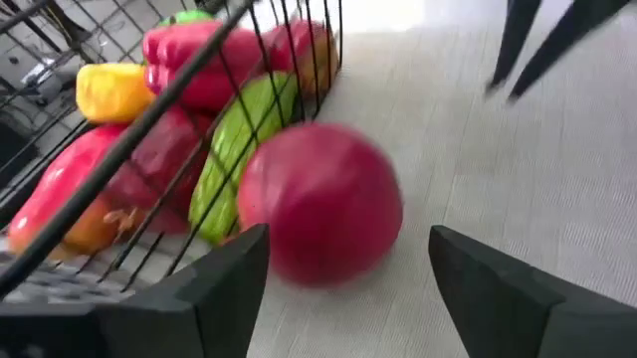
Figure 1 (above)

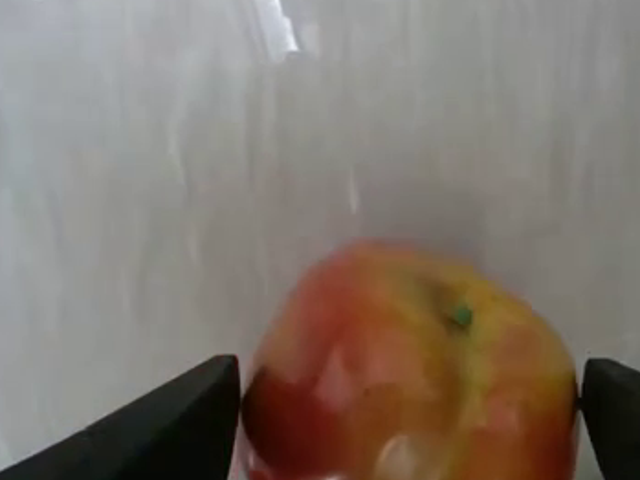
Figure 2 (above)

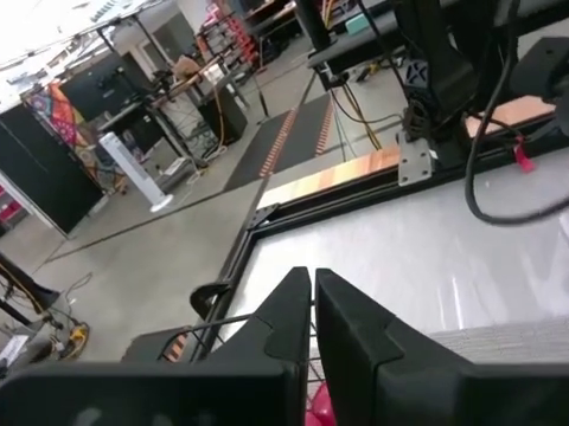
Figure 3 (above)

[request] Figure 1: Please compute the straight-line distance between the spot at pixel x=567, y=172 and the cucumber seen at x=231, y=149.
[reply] 0.195 meters
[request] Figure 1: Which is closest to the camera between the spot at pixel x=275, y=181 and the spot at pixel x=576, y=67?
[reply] the spot at pixel x=275, y=181
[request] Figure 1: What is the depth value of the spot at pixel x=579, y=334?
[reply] 0.052 meters
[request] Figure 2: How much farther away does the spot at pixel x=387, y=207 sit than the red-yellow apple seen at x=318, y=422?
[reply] 0.053 meters
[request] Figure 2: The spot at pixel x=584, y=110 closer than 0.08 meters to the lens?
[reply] no
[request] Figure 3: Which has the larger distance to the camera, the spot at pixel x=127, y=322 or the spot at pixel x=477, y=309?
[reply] the spot at pixel x=127, y=322
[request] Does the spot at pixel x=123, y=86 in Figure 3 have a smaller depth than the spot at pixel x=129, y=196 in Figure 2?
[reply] no
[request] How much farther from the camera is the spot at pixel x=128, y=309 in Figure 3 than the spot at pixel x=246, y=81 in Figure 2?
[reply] 2.474 meters
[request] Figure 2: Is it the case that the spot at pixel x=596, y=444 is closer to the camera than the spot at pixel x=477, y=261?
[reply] yes
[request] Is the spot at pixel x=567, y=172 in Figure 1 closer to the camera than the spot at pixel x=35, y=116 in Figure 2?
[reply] no
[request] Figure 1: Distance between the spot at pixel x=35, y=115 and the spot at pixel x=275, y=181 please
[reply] 3.057 meters
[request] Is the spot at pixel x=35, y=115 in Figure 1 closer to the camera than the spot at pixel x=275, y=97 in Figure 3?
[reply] yes
